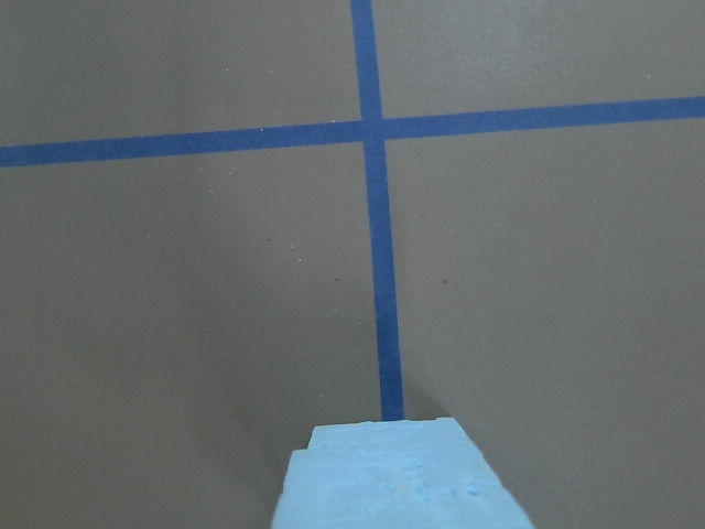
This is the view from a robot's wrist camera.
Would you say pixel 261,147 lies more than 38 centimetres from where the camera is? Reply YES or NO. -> NO
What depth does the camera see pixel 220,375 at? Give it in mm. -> That's 227 millimetres.
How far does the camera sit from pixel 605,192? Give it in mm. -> Depth: 229 millimetres.
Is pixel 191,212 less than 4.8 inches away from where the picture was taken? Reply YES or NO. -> NO
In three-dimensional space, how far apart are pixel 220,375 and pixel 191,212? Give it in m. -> My estimate is 0.07 metres.
